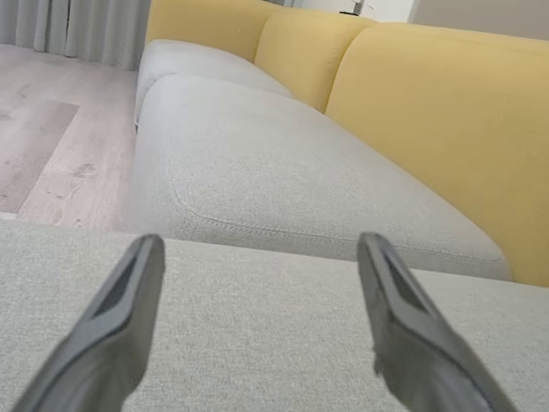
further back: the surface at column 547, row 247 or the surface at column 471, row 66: the surface at column 471, row 66
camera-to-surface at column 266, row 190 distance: 68 centimetres
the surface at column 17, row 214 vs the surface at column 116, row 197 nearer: the surface at column 17, row 214
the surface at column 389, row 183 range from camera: 87 centimetres
